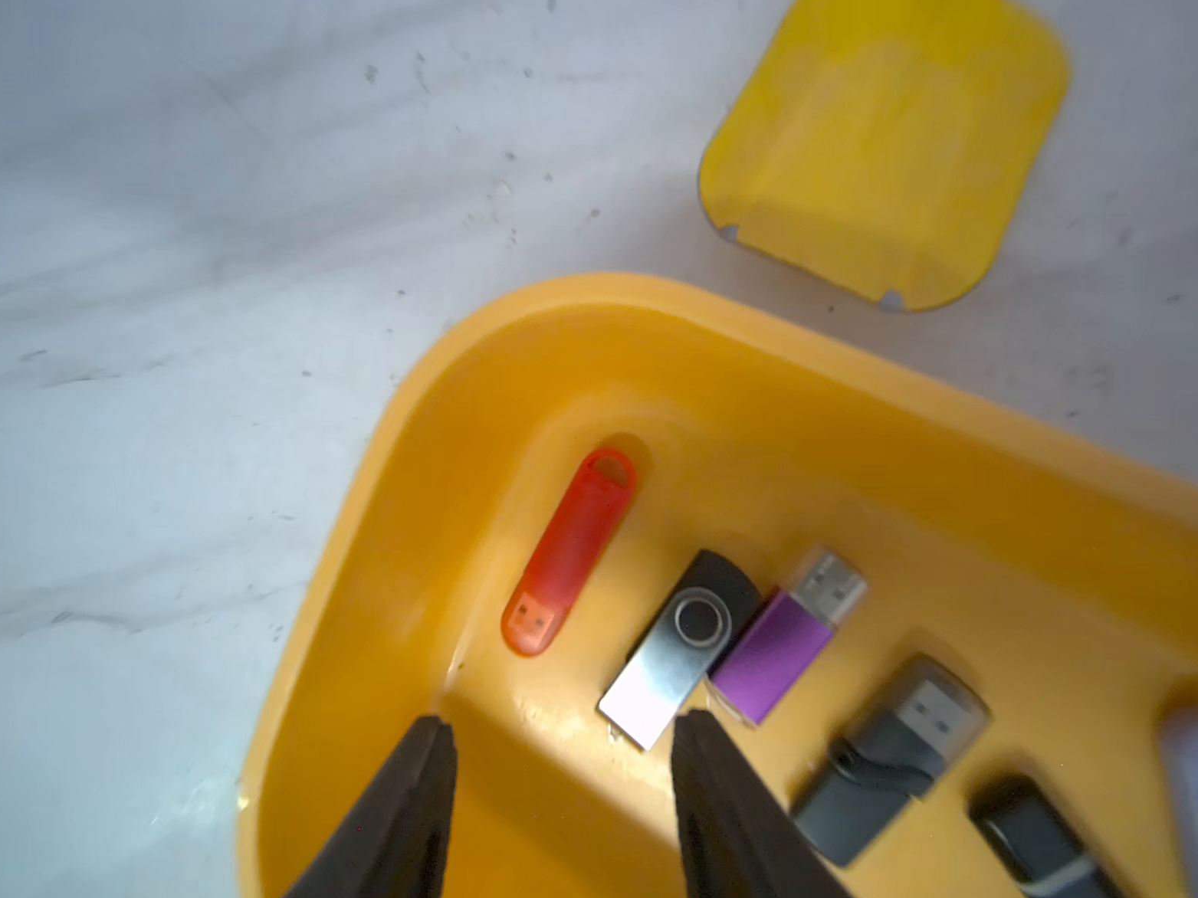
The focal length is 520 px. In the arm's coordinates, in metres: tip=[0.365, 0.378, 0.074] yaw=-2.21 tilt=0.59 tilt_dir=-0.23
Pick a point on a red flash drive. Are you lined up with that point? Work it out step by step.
Red flash drive: pixel (599, 493)
Where the gripper would land: (613, 649)
Error right in the picture ≈ -0.003 m
Error up in the picture ≈ 0.043 m
Picture right, in the arm's axes = (cos(yaw), sin(yaw)) = (cos(-2.21), sin(-2.21)) = (-0.597, -0.803)
Picture up, in the arm's axes = (-sin(yaw), cos(yaw)) = (0.803, -0.597)
Move = error right * picture right + error up * picture up = -0.003 * (-0.597, -0.803) + 0.043 * (0.803, -0.597) = (0.036, -0.023) m
Target = tip + move = (0.365, 0.378) + (0.036, -0.023) = (0.401, 0.355) m
Length of the move = sqrt(0.036^2 + (-0.023)^2) = 0.043 m
Lined up (within 0.02 m)? 0.043 >= 0.02, so no
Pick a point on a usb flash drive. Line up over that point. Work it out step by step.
Usb flash drive: pixel (804, 615)
Where the gripper would land: (613, 649)
Error right in the picture ≈ 0.051 m
Error up in the picture ≈ 0.014 m
Picture right, in the arm's axes = (cos(yaw), sin(yaw)) = (cos(-2.21), sin(-2.21)) = (-0.597, -0.803)
Picture up, in the arm's axes = (-sin(yaw), cos(yaw)) = (0.803, -0.597)
Move = error right * picture right + error up * picture up = 0.051 * (-0.597, -0.803) + 0.014 * (0.803, -0.597) = (-0.019, -0.049) m
Target = tip + move = (0.365, 0.378) + (-0.019, -0.049) = (0.346, 0.329) m
Length of the move = sqrt((-0.019)^2 + (-0.049)^2) = 0.053 m
Lined up to begin with (within 0.02 m)? 0.053 >= 0.02, so no
